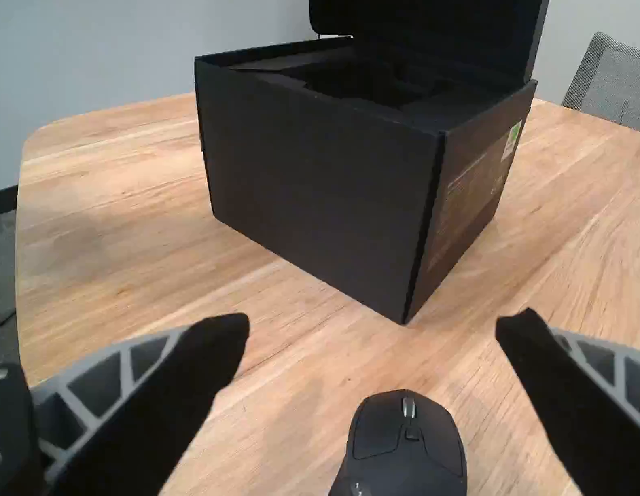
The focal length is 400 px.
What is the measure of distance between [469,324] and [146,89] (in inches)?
76.95

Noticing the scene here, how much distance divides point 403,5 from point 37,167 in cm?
47.1

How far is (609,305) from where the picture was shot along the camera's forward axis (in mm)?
310

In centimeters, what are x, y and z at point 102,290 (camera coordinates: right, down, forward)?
(-17.2, 3.5, 31.6)

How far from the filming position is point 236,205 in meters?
0.361

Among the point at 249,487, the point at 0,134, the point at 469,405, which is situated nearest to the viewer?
the point at 249,487

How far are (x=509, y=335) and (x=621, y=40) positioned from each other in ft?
8.894

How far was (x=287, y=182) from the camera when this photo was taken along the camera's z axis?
0.299m

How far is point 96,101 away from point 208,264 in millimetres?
1766

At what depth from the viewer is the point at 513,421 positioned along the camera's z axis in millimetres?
232

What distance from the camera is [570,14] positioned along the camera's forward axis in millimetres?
2002

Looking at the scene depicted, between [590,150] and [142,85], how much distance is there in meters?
1.864

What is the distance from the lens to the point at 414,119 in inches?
8.99

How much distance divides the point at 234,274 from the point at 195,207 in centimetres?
11.7

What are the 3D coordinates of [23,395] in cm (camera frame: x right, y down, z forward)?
(-5.0, 2.5, 6.3)

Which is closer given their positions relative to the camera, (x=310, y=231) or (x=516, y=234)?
(x=310, y=231)

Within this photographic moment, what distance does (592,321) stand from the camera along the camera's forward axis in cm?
29.6

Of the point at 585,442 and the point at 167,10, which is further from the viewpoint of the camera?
the point at 167,10

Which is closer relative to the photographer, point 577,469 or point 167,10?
point 577,469

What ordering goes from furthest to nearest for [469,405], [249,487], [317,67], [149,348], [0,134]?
[0,134] → [317,67] → [469,405] → [249,487] → [149,348]

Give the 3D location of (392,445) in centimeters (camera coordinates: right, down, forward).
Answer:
(3.3, 9.5, 18.6)

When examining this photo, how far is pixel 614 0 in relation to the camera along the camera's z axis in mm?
1771

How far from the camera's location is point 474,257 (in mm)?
361
